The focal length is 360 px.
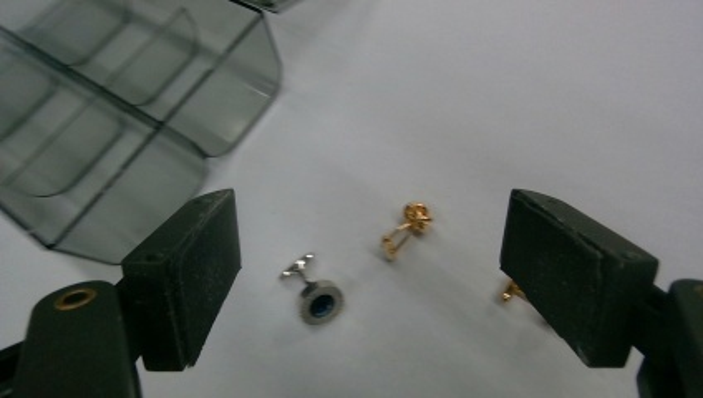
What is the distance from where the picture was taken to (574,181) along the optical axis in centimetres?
15.9

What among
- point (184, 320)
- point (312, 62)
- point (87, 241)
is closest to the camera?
point (184, 320)

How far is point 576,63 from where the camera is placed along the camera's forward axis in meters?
0.183

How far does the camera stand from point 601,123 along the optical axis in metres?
0.169

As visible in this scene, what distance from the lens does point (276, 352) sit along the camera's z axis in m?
0.145

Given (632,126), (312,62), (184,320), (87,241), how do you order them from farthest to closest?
(312,62), (632,126), (87,241), (184,320)

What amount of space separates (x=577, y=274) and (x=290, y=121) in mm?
149

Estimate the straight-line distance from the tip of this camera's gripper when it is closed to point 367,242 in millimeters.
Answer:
47

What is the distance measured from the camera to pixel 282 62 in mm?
202

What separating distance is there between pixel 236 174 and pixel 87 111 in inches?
3.93

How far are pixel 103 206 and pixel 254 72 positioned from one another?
106mm

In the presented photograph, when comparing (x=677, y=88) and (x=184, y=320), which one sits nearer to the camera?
(x=184, y=320)

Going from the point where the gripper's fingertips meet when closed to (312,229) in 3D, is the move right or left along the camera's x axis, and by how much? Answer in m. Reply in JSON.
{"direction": "left", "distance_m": 0.026}

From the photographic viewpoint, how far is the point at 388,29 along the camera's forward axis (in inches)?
8.03

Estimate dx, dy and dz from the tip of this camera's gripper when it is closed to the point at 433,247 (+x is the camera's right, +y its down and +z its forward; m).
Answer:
(0.026, 0.015, 0.042)

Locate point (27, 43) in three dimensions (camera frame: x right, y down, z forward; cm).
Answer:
(-18.9, -9.1, 21.0)

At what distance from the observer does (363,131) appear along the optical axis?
18.0 centimetres

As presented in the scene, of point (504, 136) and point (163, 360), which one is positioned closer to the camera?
point (163, 360)

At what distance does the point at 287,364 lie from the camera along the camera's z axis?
14.3 centimetres

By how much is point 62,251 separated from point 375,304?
0.118 metres

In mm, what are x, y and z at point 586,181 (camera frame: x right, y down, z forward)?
(104, -8, 159)

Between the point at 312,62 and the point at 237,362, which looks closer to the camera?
the point at 237,362

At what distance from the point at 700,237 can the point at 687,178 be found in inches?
1.06

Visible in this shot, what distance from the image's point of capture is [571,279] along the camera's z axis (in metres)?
0.071

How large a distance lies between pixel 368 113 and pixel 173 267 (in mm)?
138

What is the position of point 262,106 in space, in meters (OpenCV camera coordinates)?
(-0.046, -0.048, 0.190)

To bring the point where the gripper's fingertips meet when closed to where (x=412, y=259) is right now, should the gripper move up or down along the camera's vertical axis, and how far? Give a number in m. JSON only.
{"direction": "down", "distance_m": 0.019}
